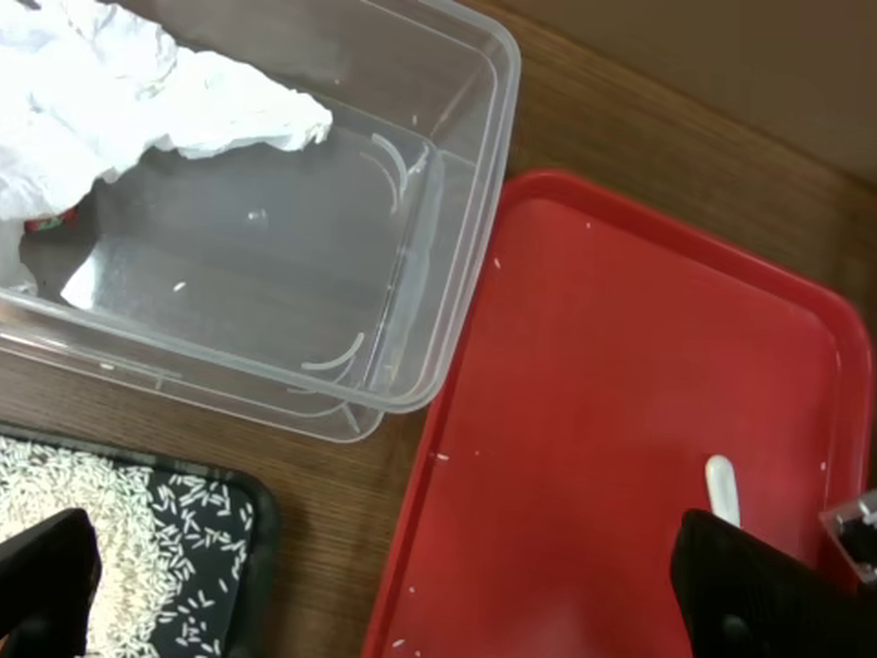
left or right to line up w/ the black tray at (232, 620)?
Left, no doubt.
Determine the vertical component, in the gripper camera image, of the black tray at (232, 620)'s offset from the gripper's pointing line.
Moving 7.3 inches down aligns it.
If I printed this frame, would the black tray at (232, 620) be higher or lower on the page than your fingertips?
The black tray at (232, 620) is lower in the frame.
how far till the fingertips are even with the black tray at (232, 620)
5.0 inches from the fingertips.
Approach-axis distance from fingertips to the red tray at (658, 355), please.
Estimated 10.4 inches.
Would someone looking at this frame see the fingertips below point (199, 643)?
No.
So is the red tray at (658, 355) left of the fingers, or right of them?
Right, no doubt.
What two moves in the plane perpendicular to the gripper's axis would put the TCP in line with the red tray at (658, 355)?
You'd move 6.8 inches right and 4.3 inches down.
